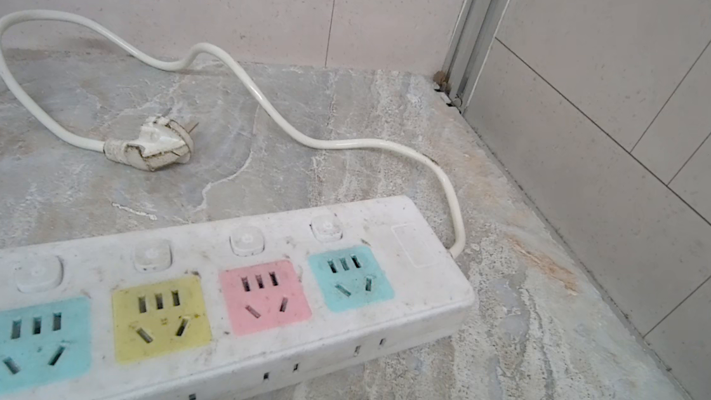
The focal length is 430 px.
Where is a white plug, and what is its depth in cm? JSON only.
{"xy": [159, 147], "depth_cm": 27.4}
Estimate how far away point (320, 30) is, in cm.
43.7
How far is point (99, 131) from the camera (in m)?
0.305
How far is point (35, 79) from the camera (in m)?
0.335
